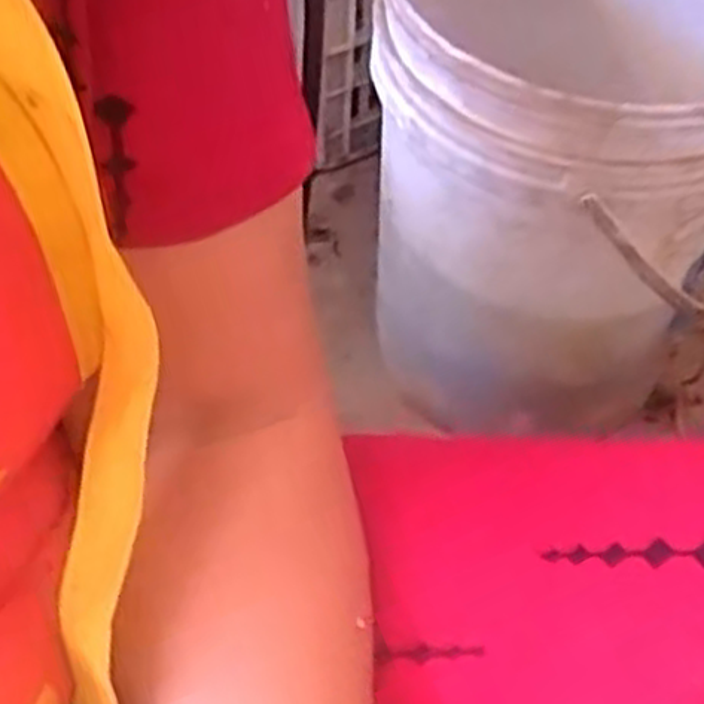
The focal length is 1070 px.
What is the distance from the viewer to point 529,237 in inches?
28.83

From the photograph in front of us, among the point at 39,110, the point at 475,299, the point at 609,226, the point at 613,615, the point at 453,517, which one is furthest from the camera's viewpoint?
the point at 475,299

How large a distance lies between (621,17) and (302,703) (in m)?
0.734

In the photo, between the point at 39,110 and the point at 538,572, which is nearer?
the point at 39,110

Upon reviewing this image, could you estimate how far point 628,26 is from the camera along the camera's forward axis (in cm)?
89.4

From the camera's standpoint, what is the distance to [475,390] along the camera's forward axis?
89.5 cm

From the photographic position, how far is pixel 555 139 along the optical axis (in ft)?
2.191

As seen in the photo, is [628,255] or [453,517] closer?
[453,517]

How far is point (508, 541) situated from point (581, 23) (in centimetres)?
66.7

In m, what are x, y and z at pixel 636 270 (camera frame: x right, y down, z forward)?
(0.195, -0.056, 0.727)

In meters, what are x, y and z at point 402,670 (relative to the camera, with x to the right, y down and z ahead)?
(0.016, 0.101, 0.337)

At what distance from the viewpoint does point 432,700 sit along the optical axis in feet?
1.086

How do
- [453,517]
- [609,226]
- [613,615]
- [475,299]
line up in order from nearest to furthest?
1. [613,615]
2. [453,517]
3. [609,226]
4. [475,299]

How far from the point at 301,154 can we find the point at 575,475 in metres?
0.131

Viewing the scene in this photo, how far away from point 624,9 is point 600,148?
0.948 feet

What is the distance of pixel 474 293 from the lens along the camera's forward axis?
80.3 centimetres

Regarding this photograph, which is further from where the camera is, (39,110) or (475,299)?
(475,299)

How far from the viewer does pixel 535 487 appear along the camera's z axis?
0.339 metres

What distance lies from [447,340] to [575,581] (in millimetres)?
537

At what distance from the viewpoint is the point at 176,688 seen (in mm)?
311

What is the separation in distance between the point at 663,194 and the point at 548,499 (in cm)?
40.5

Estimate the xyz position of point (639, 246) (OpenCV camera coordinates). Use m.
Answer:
(0.196, -0.072, 0.723)

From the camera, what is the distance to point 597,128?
0.654 meters
